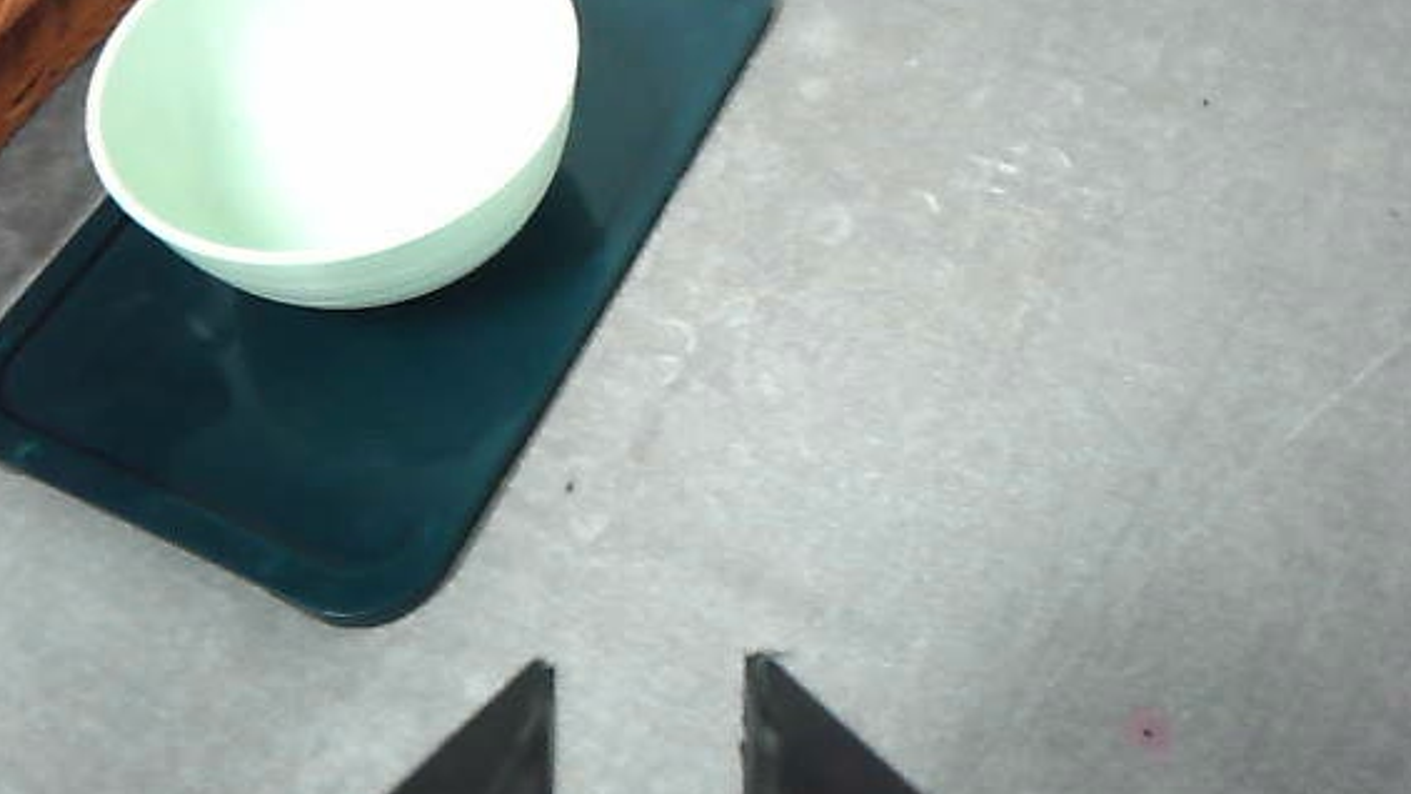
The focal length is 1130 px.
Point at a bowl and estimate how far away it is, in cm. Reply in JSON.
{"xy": [333, 101], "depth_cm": 36.0}
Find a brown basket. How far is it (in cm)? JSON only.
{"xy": [21, 3], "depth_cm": 33.6}
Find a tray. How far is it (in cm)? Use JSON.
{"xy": [320, 450], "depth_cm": 31.9}
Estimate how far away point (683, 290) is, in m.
0.342
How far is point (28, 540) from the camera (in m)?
0.316
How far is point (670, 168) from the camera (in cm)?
35.7
